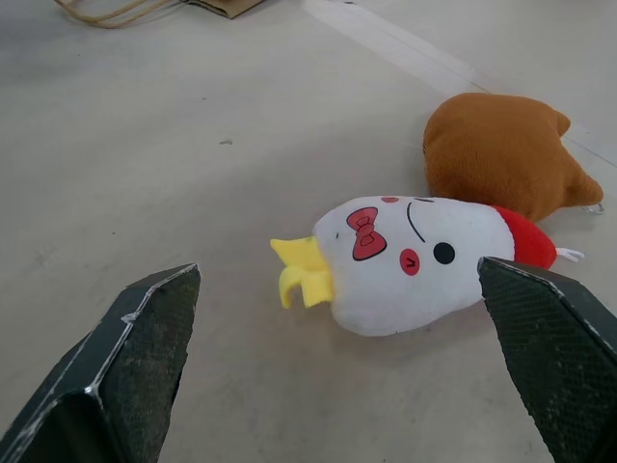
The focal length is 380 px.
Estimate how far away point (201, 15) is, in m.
0.342
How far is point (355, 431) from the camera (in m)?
0.143
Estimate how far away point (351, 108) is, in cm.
26.5
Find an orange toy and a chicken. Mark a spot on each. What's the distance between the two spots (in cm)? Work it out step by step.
Orange toy: at (506, 155), depth ≈ 18.4 cm
Chicken: at (415, 261), depth ≈ 14.5 cm
Offset across the image ≈ 7.4 cm
Depth offset = 18.4 − 14.5 = 3.9 cm
Straight-line distance = √(offset across the image² + depth offset²) = √(7.4² + 3.9²) = 8.4 cm
